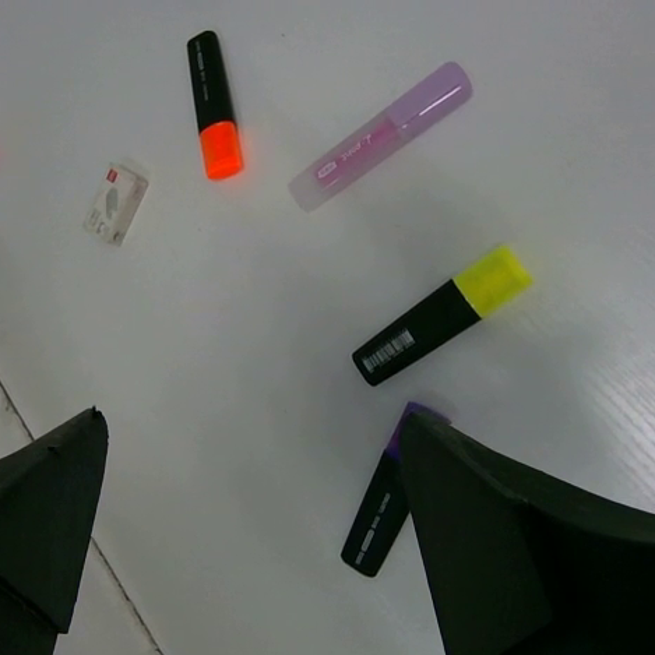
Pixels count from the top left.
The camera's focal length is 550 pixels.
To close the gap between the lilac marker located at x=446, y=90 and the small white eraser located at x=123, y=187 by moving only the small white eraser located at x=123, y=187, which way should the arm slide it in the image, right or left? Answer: Right
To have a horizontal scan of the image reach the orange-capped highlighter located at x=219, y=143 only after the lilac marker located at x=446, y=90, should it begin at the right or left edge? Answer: Right
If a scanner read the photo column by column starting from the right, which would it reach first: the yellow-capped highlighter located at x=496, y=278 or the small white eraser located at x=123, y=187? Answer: The yellow-capped highlighter
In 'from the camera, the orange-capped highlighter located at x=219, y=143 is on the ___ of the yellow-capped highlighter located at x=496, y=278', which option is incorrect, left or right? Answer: Right
